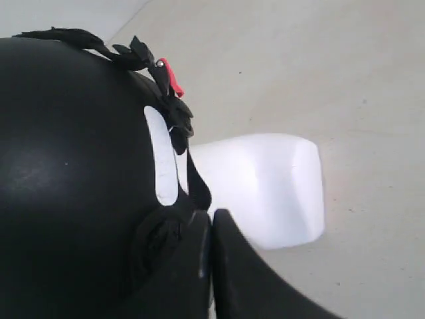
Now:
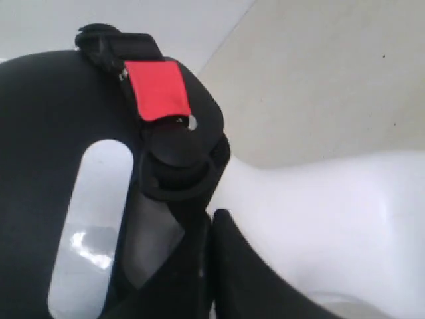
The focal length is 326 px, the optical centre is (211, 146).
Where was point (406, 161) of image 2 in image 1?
[266, 138]
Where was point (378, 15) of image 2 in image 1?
[242, 37]
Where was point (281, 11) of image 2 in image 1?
[163, 24]
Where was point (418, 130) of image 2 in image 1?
[271, 121]
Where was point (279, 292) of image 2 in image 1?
on the gripper
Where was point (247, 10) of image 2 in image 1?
[129, 18]
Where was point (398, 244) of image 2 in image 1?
[264, 194]
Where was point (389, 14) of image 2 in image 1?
[249, 38]
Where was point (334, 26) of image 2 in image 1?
[210, 42]
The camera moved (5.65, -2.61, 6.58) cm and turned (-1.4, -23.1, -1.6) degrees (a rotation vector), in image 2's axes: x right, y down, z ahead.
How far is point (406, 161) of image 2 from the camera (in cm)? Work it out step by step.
Match in image 1: (266, 138)
Lens distortion: small
Without the rotation = (266, 138) rotated by (1.4, 23.1, 1.6) degrees = (421, 132)
Shift in y = 132 - 161 = -29 px
Pixels from centre = 132 - 146 = -14 px
Depth = (focal length * move down - pixels from centre * move ahead) / shift = (326 * (-2.61) - (-14) * 6.58) / (-29) = (-850.86 - (-92.12)) / (-29) = -758.74 / (-29) = 26.2 cm
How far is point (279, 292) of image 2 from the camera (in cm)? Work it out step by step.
Match in image 1: it moves with the camera, so can't triangulate
Depth by eye: about 6.8 cm
